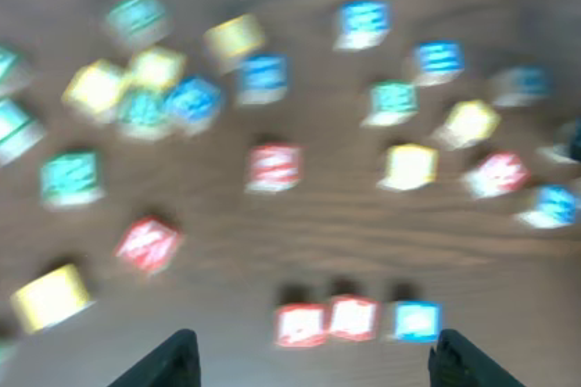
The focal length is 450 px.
The answer for where the red-faced block seen at (150, 243) is vertically in the image relative to the yellow block seen at (157, 64) is down.
To reach the horizontal middle of the picture, the yellow block seen at (157, 64) must slide right.
